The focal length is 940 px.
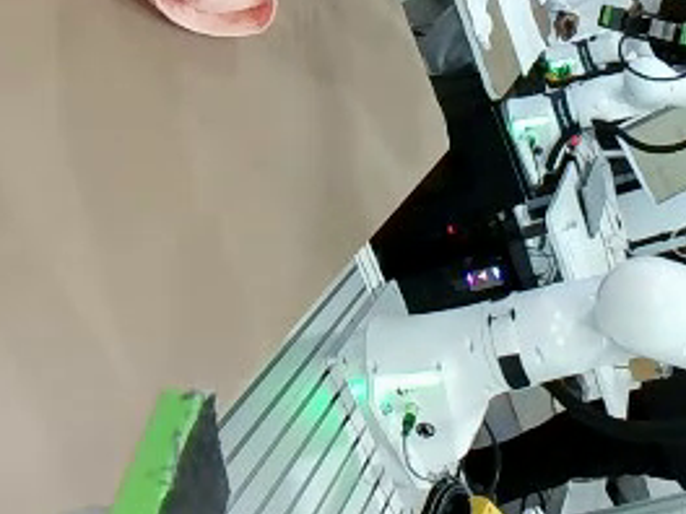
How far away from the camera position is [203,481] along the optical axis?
0.142 m

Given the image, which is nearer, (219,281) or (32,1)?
(32,1)

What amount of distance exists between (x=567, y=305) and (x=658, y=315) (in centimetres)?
12.3

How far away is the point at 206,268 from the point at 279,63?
25.2cm

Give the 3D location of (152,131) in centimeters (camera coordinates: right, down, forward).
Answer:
(-12.6, -8.0, 60.8)

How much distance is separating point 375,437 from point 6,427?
2.277ft

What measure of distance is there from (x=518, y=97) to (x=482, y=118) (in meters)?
0.262

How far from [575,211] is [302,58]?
1622 millimetres

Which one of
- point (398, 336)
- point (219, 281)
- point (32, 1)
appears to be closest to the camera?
point (32, 1)

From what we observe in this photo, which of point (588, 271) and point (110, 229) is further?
point (588, 271)

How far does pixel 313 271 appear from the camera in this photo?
770mm

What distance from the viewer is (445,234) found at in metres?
2.168

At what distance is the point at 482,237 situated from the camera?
7.138 ft

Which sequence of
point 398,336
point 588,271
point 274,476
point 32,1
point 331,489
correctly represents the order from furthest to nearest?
point 588,271, point 398,336, point 331,489, point 274,476, point 32,1

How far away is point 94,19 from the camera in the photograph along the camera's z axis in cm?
57.2

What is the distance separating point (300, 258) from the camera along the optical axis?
75.1 centimetres

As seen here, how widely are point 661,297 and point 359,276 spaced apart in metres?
0.401

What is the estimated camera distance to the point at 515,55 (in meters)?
2.238

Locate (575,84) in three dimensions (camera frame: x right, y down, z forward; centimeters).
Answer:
(53.0, -39.4, 208.8)

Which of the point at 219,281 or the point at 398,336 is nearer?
the point at 219,281

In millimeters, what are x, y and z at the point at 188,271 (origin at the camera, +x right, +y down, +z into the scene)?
(-100, 10, 606)

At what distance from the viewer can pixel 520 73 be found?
223.1 centimetres

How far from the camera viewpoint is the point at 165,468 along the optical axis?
0.130 m
